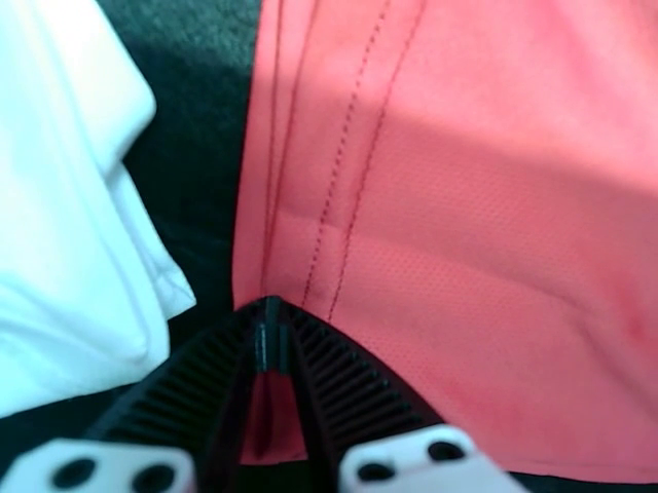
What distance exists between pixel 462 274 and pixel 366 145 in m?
0.047

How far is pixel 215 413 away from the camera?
87 mm

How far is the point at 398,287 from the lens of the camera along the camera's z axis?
0.434 ft

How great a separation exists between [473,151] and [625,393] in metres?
0.099

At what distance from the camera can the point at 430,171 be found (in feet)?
0.405

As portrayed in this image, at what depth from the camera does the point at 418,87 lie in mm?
118

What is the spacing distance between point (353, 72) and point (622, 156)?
0.254 feet

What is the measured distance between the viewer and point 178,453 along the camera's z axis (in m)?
0.073

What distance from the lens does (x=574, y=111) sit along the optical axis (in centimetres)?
12.4

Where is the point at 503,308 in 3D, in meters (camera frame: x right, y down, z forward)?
(0.055, 0.021, 0.139)

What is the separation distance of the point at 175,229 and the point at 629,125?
0.125 meters

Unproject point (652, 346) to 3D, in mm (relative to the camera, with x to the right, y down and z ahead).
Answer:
(104, 34, 145)

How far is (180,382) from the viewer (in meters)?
0.092

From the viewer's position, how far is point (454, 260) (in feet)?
0.435
